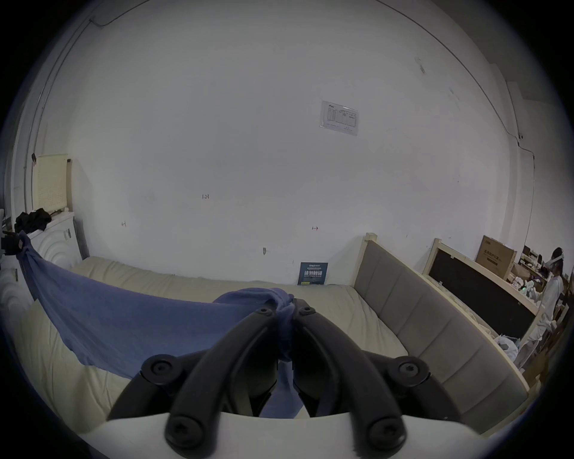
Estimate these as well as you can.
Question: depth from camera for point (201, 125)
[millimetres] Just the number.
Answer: 706

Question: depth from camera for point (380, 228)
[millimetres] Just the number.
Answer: 1006

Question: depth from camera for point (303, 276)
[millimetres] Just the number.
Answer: 1041

